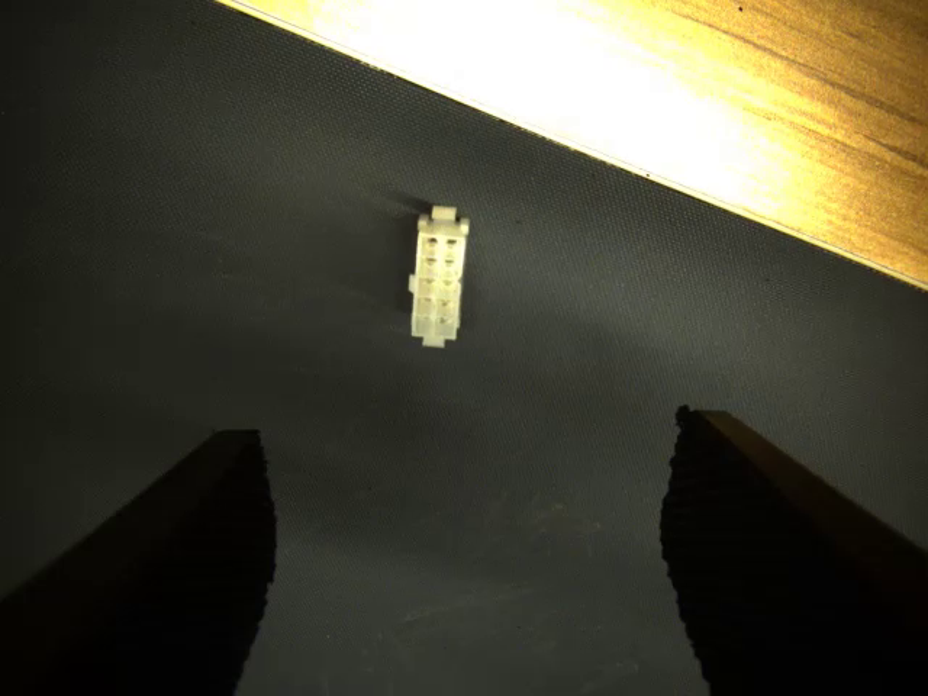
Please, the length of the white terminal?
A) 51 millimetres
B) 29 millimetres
B
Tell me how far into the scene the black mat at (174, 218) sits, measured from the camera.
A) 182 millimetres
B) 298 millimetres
A
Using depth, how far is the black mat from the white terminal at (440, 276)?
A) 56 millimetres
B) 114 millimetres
A
